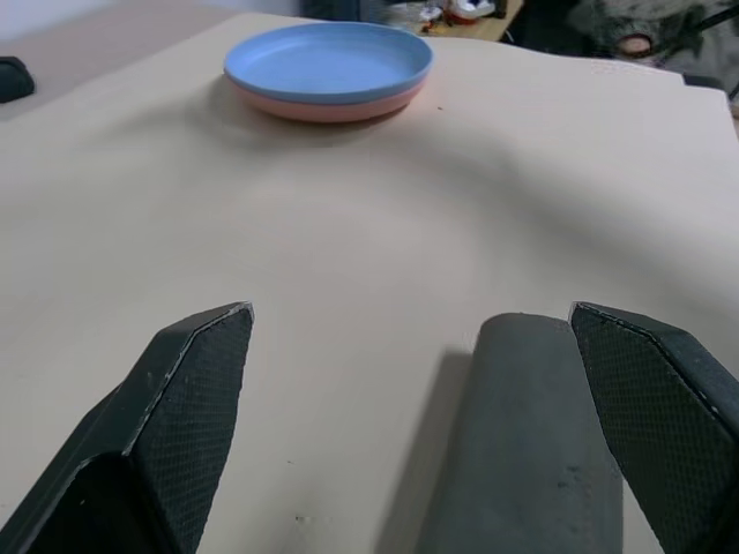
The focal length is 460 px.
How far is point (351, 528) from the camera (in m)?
0.167
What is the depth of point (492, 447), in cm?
15.7
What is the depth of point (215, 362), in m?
0.080
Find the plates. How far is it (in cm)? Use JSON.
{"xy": [329, 72], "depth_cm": 46.7}
